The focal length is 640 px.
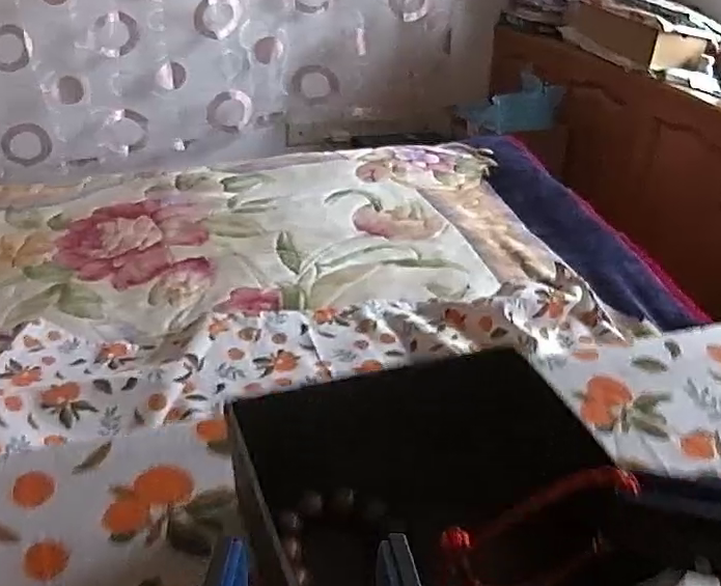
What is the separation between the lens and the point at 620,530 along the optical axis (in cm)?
16.1

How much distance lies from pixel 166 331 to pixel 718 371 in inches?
26.45

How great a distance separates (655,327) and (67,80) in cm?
172.0

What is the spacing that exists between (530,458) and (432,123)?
2059 millimetres

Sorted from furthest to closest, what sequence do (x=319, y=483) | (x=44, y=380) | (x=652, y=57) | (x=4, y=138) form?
1. (x=4, y=138)
2. (x=652, y=57)
3. (x=44, y=380)
4. (x=319, y=483)

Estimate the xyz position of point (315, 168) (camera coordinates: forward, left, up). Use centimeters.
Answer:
(130.5, 8.9, 25.9)

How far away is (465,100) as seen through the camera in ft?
7.25

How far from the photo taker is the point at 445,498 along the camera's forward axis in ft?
0.87

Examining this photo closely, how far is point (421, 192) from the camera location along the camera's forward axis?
124.8 cm

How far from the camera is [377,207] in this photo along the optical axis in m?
1.17

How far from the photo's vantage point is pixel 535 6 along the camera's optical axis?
6.572 ft

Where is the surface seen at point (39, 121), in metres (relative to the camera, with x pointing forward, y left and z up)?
(1.764, 0.974, 0.567)

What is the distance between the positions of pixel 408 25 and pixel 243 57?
553mm

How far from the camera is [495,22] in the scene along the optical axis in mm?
2145

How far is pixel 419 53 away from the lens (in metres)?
2.08

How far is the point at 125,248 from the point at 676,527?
1001mm

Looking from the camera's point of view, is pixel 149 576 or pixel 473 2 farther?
pixel 473 2

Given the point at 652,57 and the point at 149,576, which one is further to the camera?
the point at 652,57

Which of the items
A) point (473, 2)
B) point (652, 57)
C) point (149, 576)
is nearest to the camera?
point (149, 576)

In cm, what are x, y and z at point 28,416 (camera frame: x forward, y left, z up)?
(61.1, 35.6, -12.4)

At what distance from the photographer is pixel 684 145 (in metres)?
1.48

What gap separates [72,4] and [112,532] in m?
1.85

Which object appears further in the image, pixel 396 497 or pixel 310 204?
pixel 310 204
